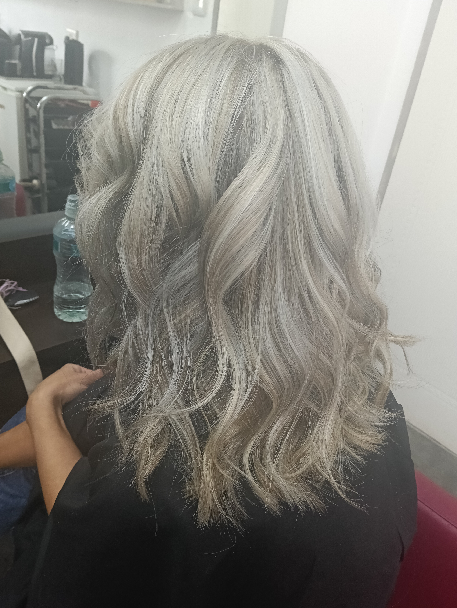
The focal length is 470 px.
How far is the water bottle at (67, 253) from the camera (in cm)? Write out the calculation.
Edge pixels: (73, 194), (73, 321)
Real span ≈ 24.0 cm
Span in the image = 321 - 194 = 127 px
Distance from the camera = focal length · real span / span in the image = 470 · 24.0 / 127 = 88.8 cm
